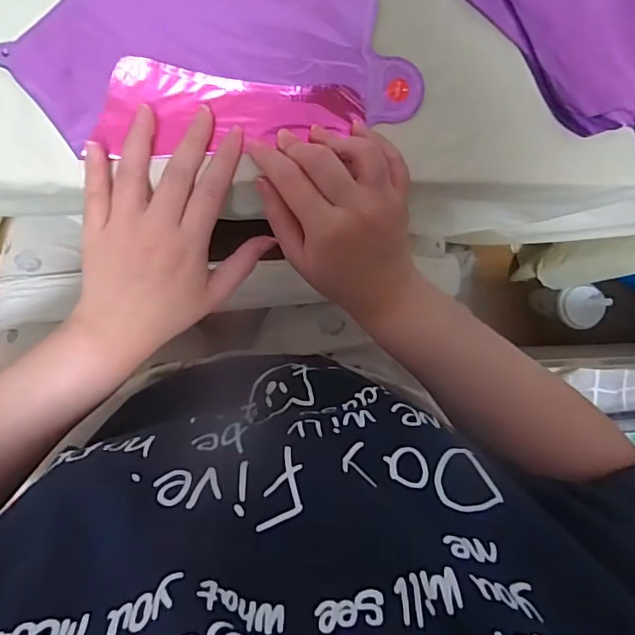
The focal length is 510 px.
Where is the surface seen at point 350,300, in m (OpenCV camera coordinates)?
(0.023, -0.015, 0.364)

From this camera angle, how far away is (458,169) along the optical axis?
0.354 meters

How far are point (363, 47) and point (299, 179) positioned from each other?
0.109 m

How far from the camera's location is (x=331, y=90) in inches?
13.11

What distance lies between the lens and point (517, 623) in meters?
0.203

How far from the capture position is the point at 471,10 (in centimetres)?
33.6

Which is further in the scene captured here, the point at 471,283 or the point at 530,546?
the point at 471,283

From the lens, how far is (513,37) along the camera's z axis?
1.118ft

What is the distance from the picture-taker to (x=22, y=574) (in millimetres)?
239

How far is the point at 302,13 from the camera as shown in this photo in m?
0.325

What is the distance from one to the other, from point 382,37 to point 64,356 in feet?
0.986

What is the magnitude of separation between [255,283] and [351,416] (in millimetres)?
278

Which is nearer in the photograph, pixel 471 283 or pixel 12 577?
pixel 12 577

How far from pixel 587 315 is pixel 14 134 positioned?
995 mm

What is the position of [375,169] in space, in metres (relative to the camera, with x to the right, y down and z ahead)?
(0.037, -0.096, 0.316)

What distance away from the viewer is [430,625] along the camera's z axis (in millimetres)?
210

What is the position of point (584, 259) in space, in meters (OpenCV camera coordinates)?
(0.451, -0.104, 0.871)

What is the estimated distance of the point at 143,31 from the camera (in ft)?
1.027

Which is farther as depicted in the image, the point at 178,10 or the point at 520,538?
the point at 178,10

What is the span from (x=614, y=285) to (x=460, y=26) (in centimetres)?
86.7

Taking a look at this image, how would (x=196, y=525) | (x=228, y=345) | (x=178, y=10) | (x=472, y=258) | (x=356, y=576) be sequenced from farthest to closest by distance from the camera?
(x=472, y=258)
(x=228, y=345)
(x=178, y=10)
(x=196, y=525)
(x=356, y=576)

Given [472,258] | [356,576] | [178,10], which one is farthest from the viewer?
[472,258]

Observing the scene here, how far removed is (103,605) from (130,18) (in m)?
0.326
